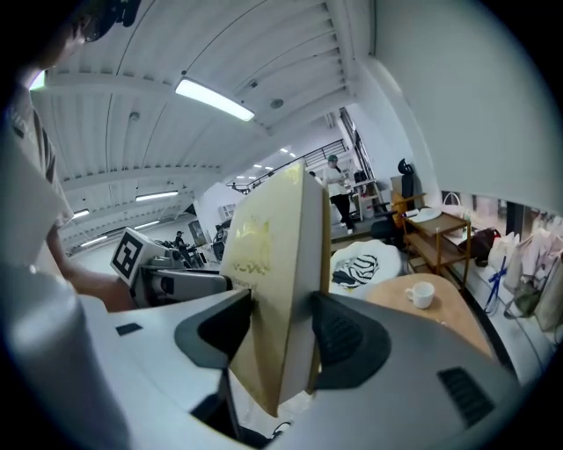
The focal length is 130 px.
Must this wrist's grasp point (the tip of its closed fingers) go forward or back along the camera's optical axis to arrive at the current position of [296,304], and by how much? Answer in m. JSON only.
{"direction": "back", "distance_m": 0.027}

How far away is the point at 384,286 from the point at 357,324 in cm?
85.5

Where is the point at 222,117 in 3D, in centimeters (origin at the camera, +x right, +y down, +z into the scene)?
(-105.5, -184.2, 174.3)

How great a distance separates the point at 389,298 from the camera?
1.760 feet

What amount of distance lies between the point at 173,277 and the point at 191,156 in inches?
134.68

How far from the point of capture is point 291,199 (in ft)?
0.332

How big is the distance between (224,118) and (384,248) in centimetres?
293.9

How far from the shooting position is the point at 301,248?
8.9 cm

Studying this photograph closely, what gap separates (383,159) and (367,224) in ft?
4.162

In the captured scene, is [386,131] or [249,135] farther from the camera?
[249,135]

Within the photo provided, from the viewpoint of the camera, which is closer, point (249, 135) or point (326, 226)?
point (326, 226)

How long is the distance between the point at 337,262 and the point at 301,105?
2.912 meters

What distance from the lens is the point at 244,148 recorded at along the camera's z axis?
2.992 meters

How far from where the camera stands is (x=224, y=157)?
3.119 meters

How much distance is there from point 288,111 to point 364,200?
95.83 inches

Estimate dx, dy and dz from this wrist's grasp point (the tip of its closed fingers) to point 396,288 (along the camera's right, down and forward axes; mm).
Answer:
(628, 296, 460)

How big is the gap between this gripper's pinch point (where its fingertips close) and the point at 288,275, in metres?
0.031

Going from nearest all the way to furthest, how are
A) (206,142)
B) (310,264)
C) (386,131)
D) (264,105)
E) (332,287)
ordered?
1. (310,264)
2. (332,287)
3. (386,131)
4. (264,105)
5. (206,142)

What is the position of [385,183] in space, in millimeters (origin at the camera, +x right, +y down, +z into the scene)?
(2055, -875, 2246)

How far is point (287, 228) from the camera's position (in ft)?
0.318

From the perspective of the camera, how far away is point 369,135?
2.110 metres

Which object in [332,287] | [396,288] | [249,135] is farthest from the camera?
[249,135]

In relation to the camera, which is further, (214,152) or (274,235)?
(214,152)

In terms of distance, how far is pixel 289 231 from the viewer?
9.5cm

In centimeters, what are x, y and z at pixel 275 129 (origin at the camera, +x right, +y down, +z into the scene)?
(-19.6, -214.4, 255.7)

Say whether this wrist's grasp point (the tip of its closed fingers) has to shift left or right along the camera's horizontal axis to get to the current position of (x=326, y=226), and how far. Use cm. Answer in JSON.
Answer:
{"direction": "right", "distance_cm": 4.1}

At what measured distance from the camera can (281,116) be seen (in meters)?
2.298
